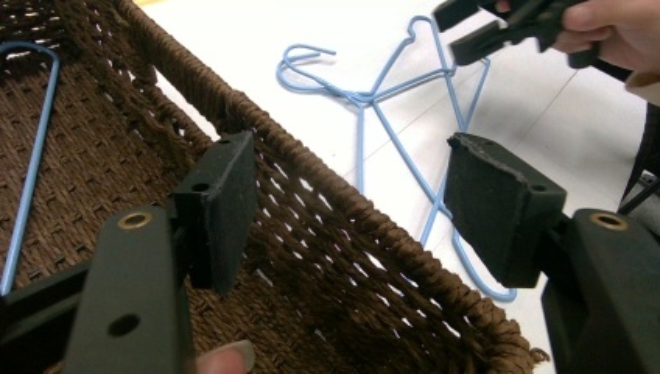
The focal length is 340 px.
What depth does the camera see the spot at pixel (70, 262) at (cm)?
20 cm from the camera.
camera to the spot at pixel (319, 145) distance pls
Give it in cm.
30 cm, roughly.
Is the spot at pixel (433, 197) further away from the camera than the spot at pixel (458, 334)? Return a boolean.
true
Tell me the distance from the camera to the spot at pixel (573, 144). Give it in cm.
I'd estimate 37 cm.
